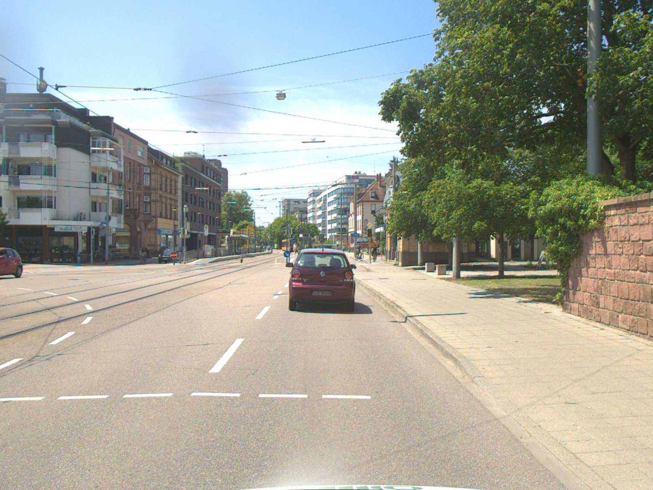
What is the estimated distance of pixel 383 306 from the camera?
1796 centimetres

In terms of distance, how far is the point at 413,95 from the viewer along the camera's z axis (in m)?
17.8

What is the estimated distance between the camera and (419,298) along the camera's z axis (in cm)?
1891

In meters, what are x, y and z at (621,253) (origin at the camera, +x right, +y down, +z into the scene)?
(4.77, 0.13, 10.58)

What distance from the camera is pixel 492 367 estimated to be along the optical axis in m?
8.18

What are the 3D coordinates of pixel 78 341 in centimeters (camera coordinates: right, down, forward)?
(-426, 158, 1138)

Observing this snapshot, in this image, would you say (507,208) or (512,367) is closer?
(512,367)

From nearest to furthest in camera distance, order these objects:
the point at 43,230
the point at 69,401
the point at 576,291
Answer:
the point at 69,401 < the point at 576,291 < the point at 43,230

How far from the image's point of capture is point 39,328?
44.9ft

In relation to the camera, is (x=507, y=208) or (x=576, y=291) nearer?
(x=576, y=291)

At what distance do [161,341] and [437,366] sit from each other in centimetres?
479

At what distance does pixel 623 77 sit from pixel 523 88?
17.4 ft

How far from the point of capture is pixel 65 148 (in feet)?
198

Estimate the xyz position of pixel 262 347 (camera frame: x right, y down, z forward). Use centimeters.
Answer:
(-98, 150, 1013)

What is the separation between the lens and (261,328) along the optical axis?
12398 millimetres

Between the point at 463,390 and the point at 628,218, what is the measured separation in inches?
193

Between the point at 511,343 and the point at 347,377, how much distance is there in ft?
10.0

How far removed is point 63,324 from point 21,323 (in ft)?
3.01

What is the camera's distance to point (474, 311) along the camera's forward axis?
1435 cm

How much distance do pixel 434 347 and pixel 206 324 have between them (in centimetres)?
517

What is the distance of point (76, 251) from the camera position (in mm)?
62393

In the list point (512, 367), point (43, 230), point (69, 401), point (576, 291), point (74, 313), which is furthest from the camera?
point (43, 230)

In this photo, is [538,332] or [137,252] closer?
[538,332]
